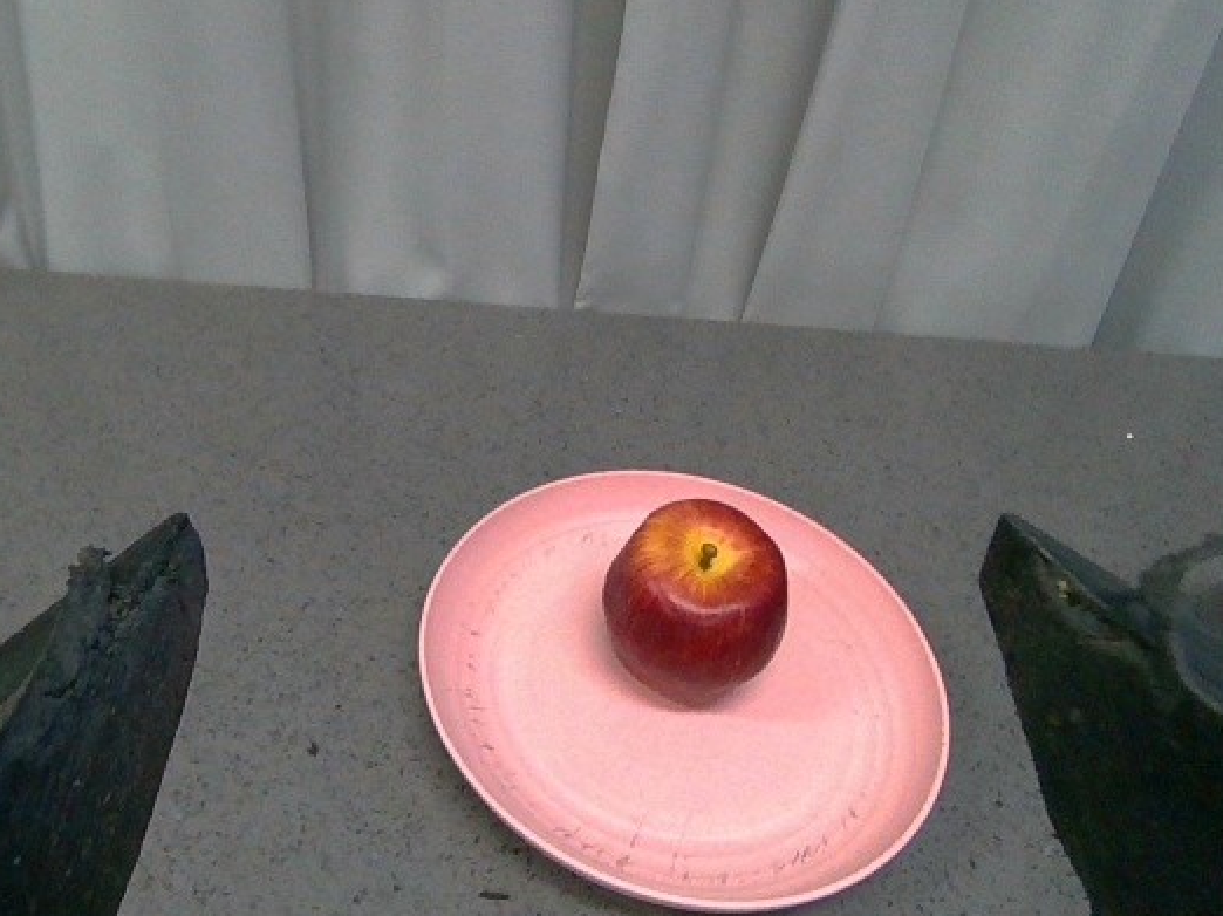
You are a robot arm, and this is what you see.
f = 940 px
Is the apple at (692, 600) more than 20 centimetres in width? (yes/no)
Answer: No
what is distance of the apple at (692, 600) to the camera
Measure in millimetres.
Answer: 378 millimetres
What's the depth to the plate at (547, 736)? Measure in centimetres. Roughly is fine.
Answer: 40 centimetres
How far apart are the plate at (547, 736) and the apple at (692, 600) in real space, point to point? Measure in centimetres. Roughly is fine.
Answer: 9 centimetres
